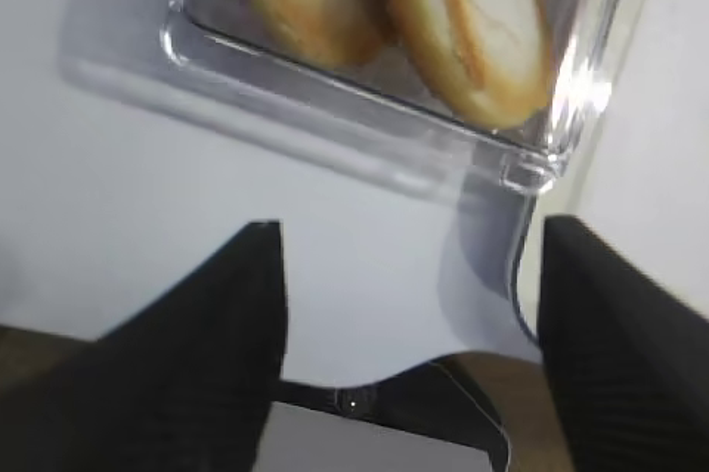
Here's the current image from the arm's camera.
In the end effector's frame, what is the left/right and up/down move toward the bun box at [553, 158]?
right by 49mm, then down by 26mm
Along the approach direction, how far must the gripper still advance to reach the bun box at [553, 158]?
approx. 118mm
